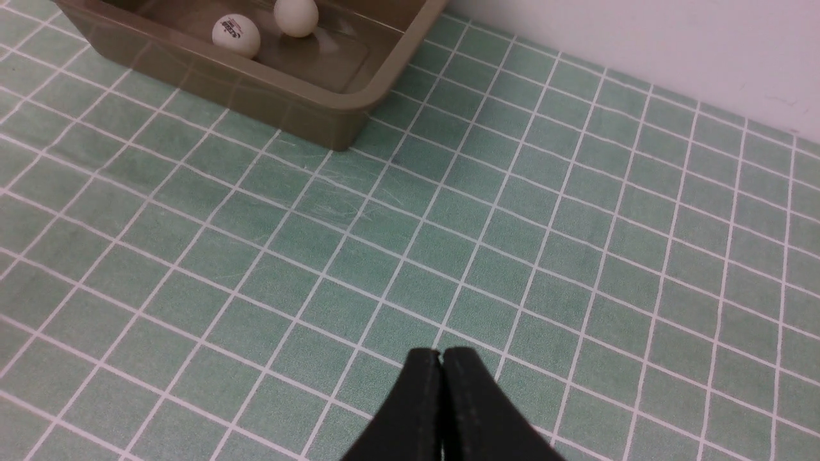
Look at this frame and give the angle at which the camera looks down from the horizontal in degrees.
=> 57
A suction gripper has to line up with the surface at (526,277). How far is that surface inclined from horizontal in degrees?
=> 0
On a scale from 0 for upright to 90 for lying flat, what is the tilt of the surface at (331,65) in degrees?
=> 90
